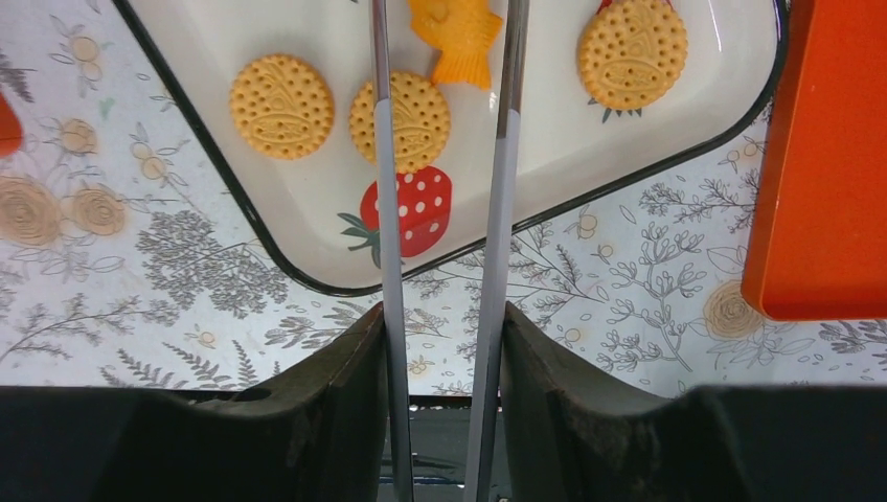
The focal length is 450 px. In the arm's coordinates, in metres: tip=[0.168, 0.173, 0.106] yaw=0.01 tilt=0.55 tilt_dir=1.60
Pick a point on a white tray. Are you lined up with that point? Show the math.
White tray: at (589, 154)
Spot straight below the gripper: (449, 232)
Error right in the image ≈ 0.071 m
Error up in the image ≈ 0.039 m
Image right, in the arm's axes = (cos(yaw), sin(yaw)) = (cos(0.01), sin(0.01)) = (1.000, 0.010)
Image up, in the arm's axes = (-sin(yaw), cos(yaw)) = (-0.010, 1.000)
Move = error right · image right + error up · image up = 0.071 · (1.000, 0.010) + 0.039 · (-0.010, 1.000) = (0.071, 0.040) m
New position = tip + move = (0.168, 0.173) + (0.071, 0.040) = (0.239, 0.213) m
Length of the move = √(0.071² + 0.040²) = 0.081 m
Lined up (within 0.02 m)? 0.081 ≥ 0.02, so no
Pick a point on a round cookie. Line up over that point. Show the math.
Round cookie: at (281, 98)
Spot straight below the gripper: (449, 232)
Error right in the image ≈ -0.078 m
Error up in the image ≈ 0.068 m
Image right, in the arm's axes = (cos(yaw), sin(yaw)) = (cos(0.01), sin(0.01)) = (1.000, 0.010)
Image up, in the arm's axes = (-sin(yaw), cos(yaw)) = (-0.010, 1.000)
Move = error right · image right + error up · image up = -0.078 · (1.000, 0.010) + 0.068 · (-0.010, 1.000) = (-0.079, 0.067) m
New position = tip + move = (0.168, 0.173) + (-0.079, 0.067) = (0.089, 0.240) m
Length of the move = √((-0.079)² + 0.067²) = 0.104 m
Lined up before moving (within 0.02 m)? 0.104 ≥ 0.02, so no
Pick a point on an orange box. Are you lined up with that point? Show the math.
Orange box: at (814, 279)
Spot straight below the gripper: (449, 232)
Error right in the image ≈ 0.208 m
Error up in the image ≈ -0.031 m
Image right, in the arm's axes = (cos(yaw), sin(yaw)) = (cos(0.01), sin(0.01)) = (1.000, 0.010)
Image up, in the arm's axes = (-sin(yaw), cos(yaw)) = (-0.010, 1.000)
Move = error right · image right + error up · image up = 0.208 · (1.000, 0.010) + (-0.031) · (-0.010, 1.000) = (0.208, -0.029) m
New position = tip + move = (0.168, 0.173) + (0.208, -0.029) = (0.376, 0.144) m
Length of the move = √(0.208² + (-0.029)²) = 0.210 m
Lined up (within 0.02 m)? 0.210 ≥ 0.02, so no
